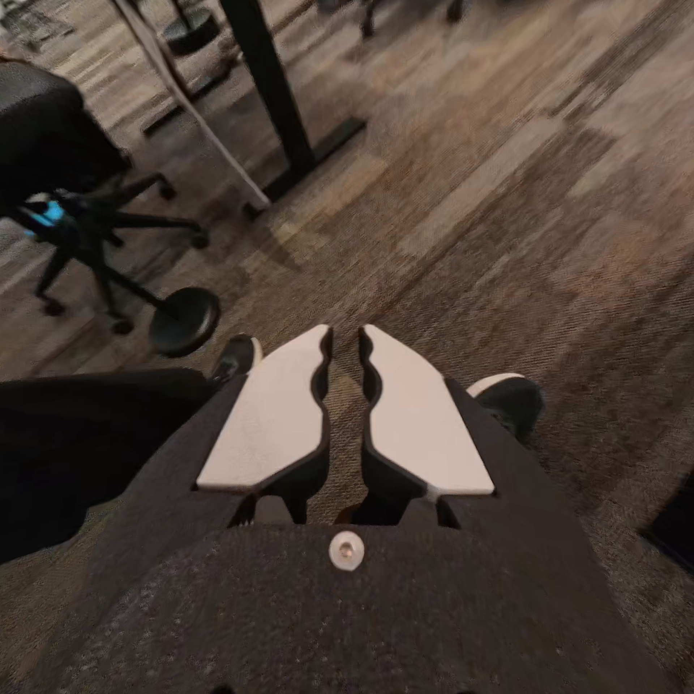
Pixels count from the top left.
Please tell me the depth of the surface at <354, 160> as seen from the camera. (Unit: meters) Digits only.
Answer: 1.050
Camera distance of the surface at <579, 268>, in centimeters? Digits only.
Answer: 69.3
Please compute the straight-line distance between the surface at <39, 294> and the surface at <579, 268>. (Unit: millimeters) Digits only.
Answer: 1679
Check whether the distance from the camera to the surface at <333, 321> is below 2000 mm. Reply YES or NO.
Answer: YES
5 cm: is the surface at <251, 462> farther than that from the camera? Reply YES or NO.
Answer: YES
